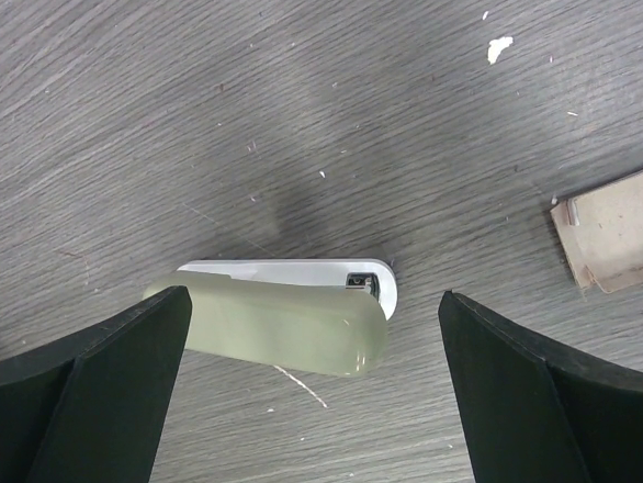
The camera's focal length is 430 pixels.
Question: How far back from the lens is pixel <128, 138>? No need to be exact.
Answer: about 20 cm

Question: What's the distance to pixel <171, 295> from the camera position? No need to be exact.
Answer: about 13 cm

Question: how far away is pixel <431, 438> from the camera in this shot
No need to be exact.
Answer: about 21 cm

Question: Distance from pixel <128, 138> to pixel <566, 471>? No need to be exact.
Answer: about 20 cm

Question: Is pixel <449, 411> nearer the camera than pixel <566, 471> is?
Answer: nope

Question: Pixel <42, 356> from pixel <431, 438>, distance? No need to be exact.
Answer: about 18 cm

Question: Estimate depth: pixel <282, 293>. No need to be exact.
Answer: about 16 cm

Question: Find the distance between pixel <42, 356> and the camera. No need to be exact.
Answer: about 8 cm

